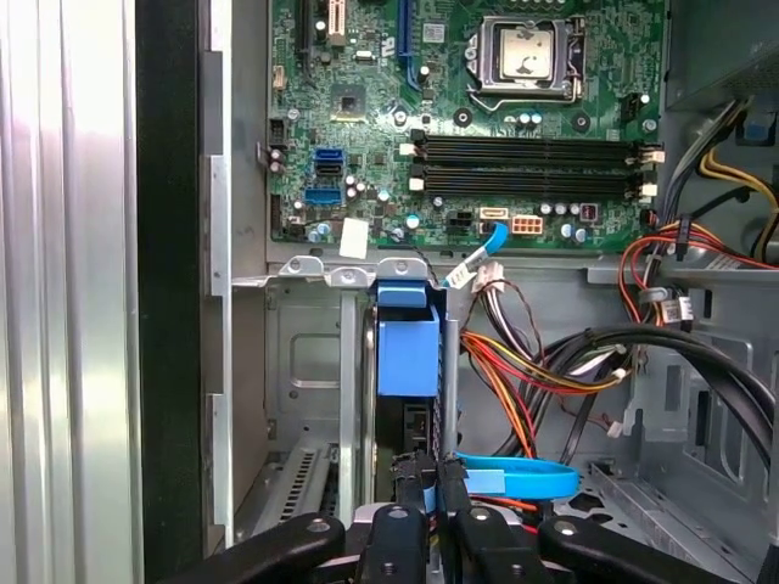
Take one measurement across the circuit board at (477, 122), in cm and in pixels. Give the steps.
Physical size ~ 24.5 cm
Edges: (271, 118), (657, 126)
Size in pixels = sqrt((657 - 271)**2 + (126 - 118)**2) = 386 px
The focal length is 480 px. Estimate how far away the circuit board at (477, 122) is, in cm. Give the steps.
Depth = focal length * physical size / size in pixels = 480 * 24.5 / 386 = 30.5 cm
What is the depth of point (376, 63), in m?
0.302
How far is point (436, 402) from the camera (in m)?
0.176
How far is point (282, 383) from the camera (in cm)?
32.7
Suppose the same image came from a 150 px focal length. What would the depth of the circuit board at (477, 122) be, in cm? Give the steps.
Depth = focal length * physical size / size in pixels = 150 * 24.5 / 386 = 9.5 cm
